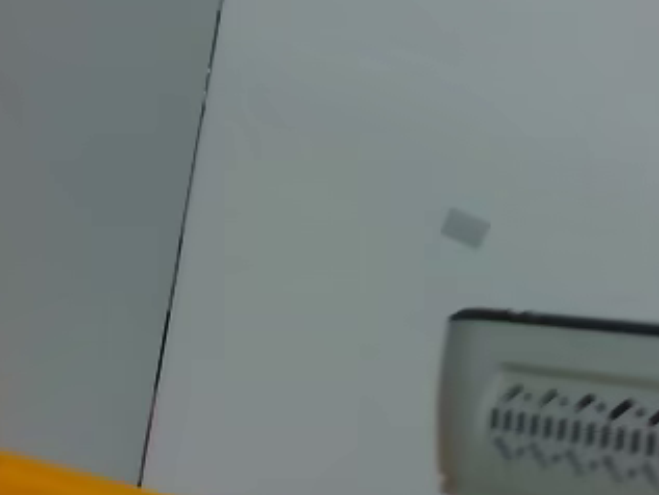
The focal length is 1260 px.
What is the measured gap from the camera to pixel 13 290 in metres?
0.711

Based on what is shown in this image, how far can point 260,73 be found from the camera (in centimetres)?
92.2

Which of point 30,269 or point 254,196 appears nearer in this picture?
point 30,269

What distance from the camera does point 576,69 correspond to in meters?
0.901

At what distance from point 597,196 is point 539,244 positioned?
5.1 cm

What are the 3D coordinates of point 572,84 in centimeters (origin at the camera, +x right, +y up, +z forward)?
(16.7, 11.3, 90.1)

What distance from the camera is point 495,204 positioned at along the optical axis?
35.70 inches

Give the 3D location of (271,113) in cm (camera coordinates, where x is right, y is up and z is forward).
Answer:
(-4.2, 9.8, 92.1)

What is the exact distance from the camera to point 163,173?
0.881 metres

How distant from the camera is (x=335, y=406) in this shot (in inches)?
36.08

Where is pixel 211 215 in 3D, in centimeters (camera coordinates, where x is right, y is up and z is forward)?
(-8.7, 2.4, 92.5)

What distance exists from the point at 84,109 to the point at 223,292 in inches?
8.41

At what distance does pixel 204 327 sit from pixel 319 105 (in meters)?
0.182

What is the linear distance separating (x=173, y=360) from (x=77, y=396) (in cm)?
12.8

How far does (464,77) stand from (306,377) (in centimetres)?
24.1

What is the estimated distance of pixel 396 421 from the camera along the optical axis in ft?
2.995

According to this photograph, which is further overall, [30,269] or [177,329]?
[177,329]

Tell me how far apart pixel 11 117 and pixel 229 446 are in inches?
13.31

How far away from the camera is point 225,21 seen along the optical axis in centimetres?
92.4

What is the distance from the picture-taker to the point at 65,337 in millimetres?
780
